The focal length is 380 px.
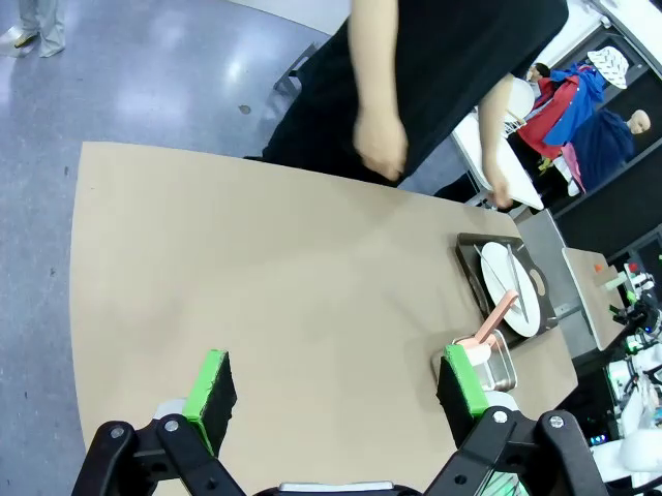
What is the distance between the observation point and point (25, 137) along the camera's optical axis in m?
1.096

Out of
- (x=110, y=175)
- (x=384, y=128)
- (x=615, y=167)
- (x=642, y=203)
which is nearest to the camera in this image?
(x=110, y=175)

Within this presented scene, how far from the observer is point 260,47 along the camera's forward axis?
233.7cm

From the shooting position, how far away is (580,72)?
148.7 cm

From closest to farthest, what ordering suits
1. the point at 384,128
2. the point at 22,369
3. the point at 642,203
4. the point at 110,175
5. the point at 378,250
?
the point at 110,175 < the point at 384,128 < the point at 378,250 < the point at 22,369 < the point at 642,203

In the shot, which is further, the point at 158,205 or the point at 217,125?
the point at 217,125

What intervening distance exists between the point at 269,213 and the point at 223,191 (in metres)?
0.076

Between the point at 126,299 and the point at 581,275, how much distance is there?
7.122ft

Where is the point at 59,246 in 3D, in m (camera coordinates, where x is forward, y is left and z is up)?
(1.038, 0.912, 0.025)

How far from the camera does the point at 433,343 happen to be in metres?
0.628

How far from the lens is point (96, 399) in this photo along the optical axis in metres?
0.306

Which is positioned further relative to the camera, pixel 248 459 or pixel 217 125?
pixel 217 125

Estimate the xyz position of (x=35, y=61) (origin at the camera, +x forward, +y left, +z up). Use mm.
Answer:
(1243, 1436, 940)

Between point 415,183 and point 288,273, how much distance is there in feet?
7.081

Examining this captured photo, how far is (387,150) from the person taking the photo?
0.611 metres

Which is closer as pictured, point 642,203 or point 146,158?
point 146,158

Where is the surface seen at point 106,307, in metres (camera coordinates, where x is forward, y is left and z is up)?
(0.357, 0.244, -0.059)

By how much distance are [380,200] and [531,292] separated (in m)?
0.524

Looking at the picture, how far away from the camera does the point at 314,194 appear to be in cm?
63.4

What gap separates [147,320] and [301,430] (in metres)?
0.221

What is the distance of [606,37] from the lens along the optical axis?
3.272 metres

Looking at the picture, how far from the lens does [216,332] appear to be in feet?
1.381

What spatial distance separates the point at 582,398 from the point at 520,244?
124.0cm
